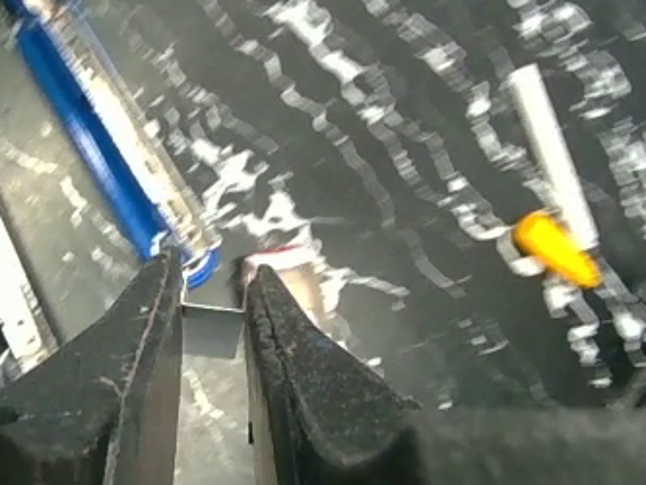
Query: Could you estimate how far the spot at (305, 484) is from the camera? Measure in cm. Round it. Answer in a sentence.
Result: I'd estimate 5 centimetres.
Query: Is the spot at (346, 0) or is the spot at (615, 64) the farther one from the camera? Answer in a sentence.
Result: The spot at (615, 64) is the more distant one.
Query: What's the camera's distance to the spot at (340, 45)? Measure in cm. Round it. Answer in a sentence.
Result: I'd say 45 centimetres.
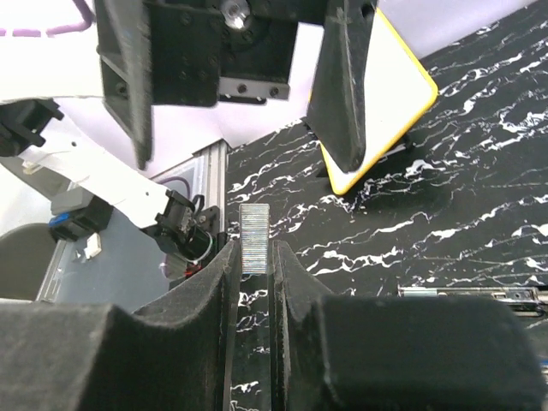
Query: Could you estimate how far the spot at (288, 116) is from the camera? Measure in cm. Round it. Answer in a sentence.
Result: I'd estimate 80 centimetres.
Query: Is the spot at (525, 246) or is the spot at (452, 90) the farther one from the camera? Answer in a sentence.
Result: The spot at (452, 90) is the more distant one.
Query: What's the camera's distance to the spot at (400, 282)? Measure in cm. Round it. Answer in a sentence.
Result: I'd say 44 centimetres.
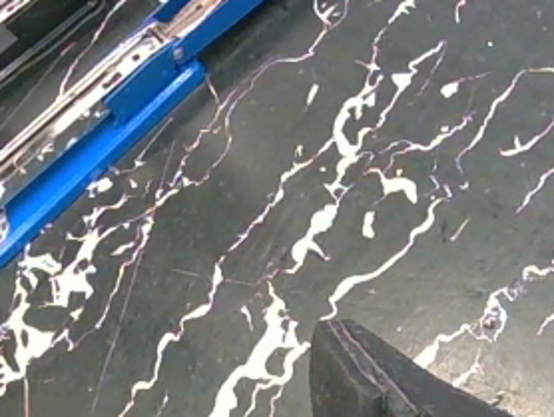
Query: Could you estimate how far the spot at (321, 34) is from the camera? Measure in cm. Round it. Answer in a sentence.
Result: I'd estimate 37 centimetres.
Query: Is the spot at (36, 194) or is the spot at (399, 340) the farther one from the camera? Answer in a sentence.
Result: The spot at (36, 194) is the more distant one.
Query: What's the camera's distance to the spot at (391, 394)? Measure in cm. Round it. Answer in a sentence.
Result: I'd say 10 centimetres.
